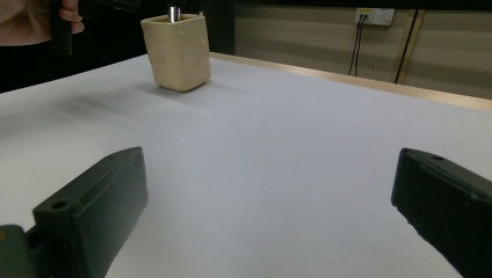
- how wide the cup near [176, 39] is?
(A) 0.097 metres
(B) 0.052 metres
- (A) 0.097 metres
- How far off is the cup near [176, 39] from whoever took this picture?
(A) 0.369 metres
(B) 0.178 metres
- (A) 0.369 metres
